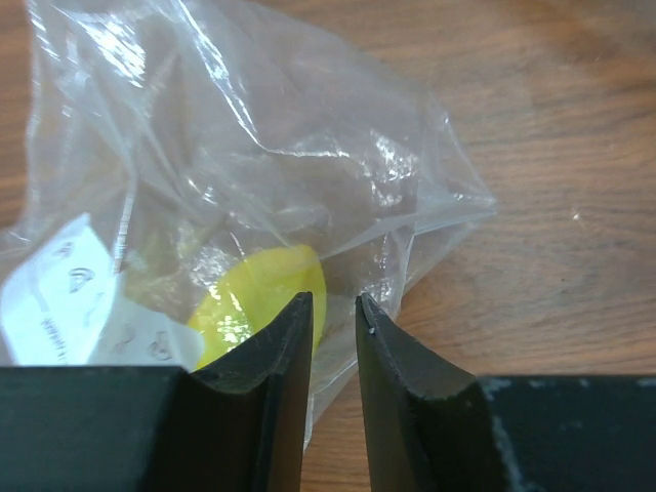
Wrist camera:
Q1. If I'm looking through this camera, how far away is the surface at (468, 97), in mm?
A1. Its depth is about 183 millimetres.

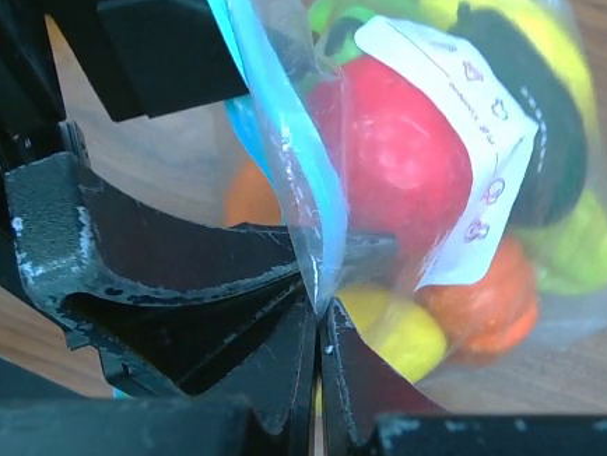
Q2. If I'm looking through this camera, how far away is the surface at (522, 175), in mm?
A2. Its depth is about 189 millimetres.

